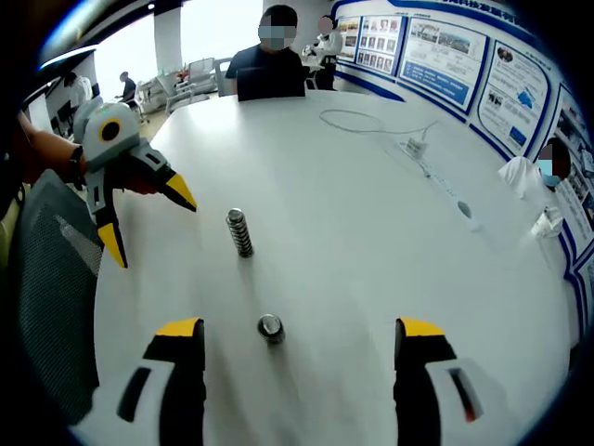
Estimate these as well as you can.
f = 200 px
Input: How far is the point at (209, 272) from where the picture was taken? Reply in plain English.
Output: The distance from the camera to the point at (209, 272) is 17.5 centimeters.
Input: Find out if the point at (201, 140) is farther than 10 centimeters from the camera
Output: Yes
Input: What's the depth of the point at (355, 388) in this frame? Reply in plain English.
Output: The point at (355, 388) sits 11.8 centimeters from the camera.
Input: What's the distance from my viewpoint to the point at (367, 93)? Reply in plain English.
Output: The point at (367, 93) has a depth from the camera of 256.1 centimeters.
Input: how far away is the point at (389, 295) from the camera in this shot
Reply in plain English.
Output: The camera sees the point at (389, 295) at a depth of 17.3 centimeters.
